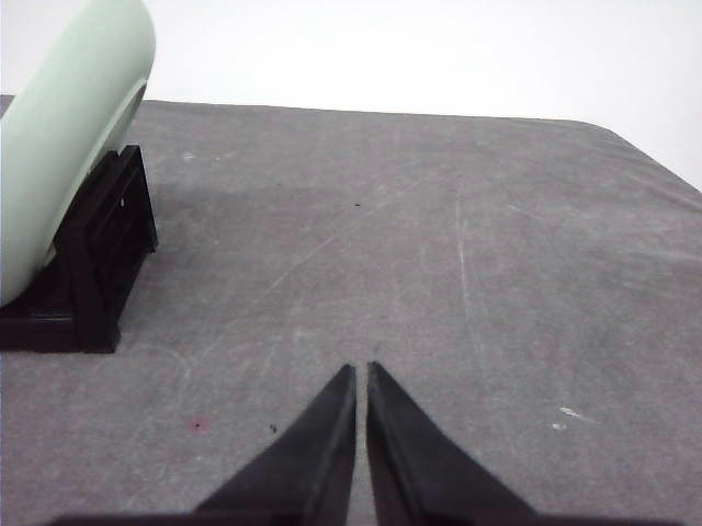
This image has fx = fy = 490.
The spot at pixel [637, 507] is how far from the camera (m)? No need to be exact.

Maybe 0.22m.

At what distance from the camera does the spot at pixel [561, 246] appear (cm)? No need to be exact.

Close to 42cm.

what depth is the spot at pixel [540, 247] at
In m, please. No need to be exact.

It's 0.41m away.

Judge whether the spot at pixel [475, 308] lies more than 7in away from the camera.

Yes

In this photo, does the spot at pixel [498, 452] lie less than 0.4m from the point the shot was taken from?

Yes

